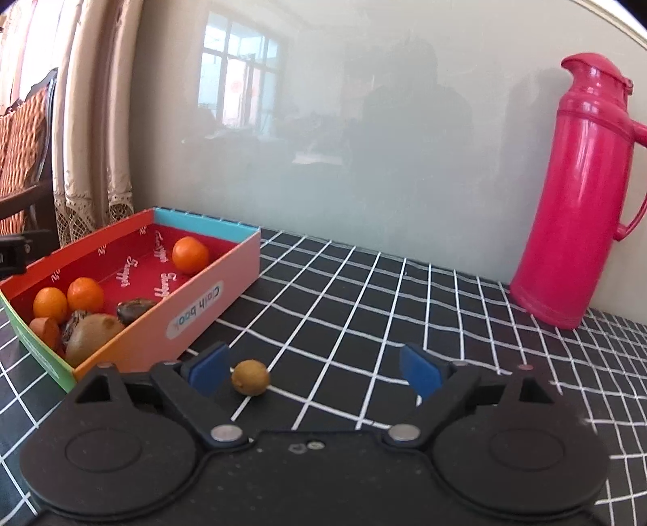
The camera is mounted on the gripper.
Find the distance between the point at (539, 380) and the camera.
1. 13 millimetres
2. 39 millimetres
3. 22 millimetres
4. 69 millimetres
4
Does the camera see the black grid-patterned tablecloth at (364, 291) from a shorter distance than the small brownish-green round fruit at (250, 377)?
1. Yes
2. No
2
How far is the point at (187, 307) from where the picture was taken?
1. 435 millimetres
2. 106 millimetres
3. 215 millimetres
3
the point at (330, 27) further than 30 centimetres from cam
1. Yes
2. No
1
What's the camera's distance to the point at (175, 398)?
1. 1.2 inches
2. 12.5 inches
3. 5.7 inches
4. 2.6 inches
4
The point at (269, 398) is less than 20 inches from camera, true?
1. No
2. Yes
2
